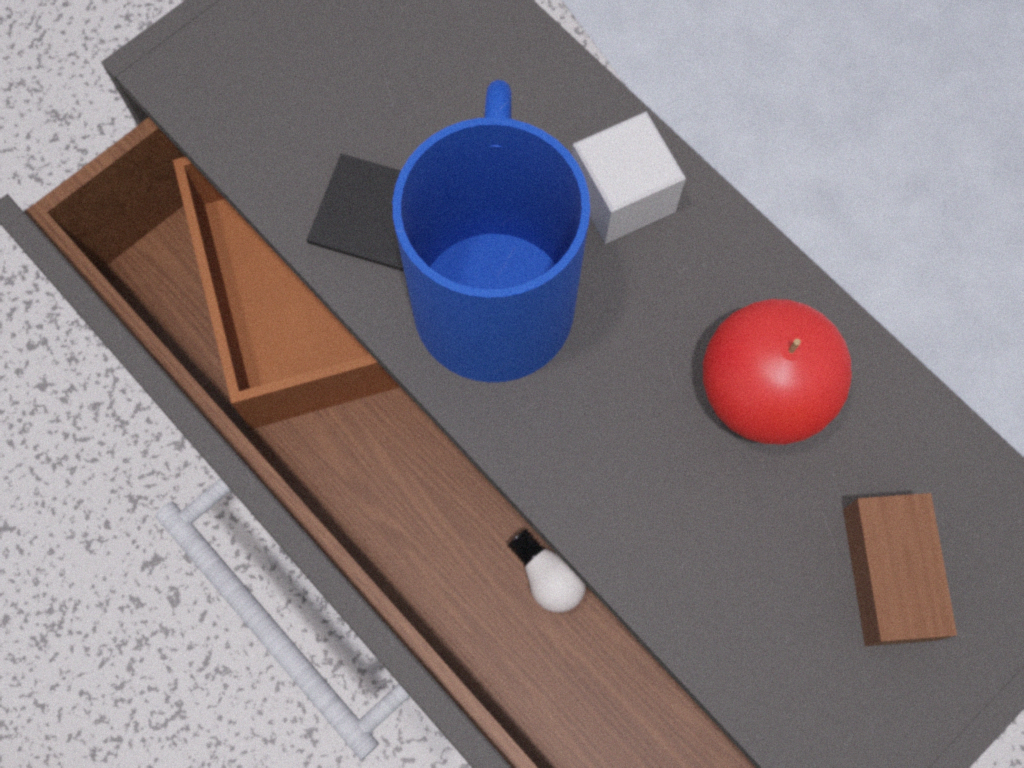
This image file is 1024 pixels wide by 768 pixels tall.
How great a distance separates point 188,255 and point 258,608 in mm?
212

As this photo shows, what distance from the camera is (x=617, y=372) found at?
52.8 cm

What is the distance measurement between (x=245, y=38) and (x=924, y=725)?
0.432m

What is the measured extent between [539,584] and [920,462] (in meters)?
0.186

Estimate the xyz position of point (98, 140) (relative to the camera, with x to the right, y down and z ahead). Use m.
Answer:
(-0.281, -0.165, 0.817)

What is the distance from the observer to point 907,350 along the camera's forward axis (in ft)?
1.743

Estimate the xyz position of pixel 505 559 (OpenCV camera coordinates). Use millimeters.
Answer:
(-3, 89, 610)

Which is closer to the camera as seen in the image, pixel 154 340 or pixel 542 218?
pixel 542 218

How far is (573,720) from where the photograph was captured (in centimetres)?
58.7

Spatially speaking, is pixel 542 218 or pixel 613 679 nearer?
pixel 542 218

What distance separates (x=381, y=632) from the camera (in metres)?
0.507

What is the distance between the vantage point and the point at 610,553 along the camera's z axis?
50.4cm

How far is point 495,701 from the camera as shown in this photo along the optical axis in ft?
1.934

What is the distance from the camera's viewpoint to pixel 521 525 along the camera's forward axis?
615 mm

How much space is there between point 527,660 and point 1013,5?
149.3 cm

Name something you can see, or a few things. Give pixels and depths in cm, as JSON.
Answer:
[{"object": "bulb", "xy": [548, 575], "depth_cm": 58.2}, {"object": "block", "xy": [898, 570], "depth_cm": 48.0}]

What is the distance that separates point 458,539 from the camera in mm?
613

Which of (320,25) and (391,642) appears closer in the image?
(391,642)
